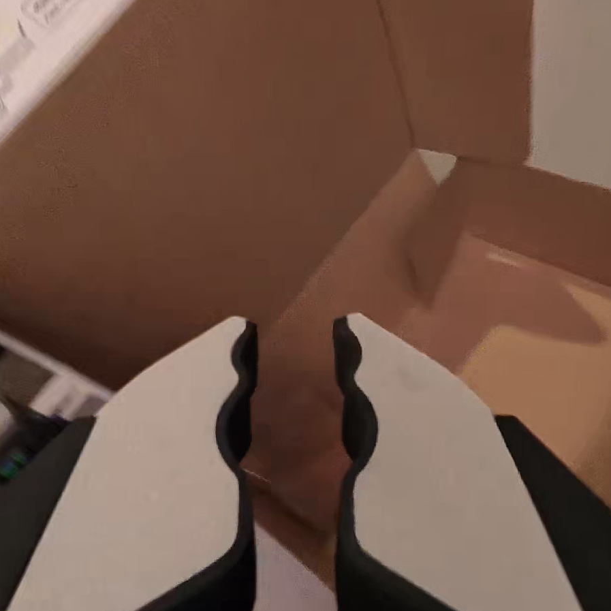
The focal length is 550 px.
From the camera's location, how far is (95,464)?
0.082 m

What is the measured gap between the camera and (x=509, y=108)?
0.380 meters

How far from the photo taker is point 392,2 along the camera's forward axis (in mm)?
366

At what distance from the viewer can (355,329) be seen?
4.66 inches

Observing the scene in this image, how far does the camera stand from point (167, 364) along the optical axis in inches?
4.20

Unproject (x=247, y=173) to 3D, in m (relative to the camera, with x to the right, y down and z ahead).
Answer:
(-0.036, -0.076, 0.345)

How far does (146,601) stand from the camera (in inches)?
2.40

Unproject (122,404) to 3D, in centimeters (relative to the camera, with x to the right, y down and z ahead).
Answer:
(-3.2, 1.9, 9.5)

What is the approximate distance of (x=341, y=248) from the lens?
0.452m

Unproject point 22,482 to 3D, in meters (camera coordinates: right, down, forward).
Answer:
(-0.042, 0.027, 0.078)

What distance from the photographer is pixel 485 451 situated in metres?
0.085

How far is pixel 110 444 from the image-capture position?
0.085 meters
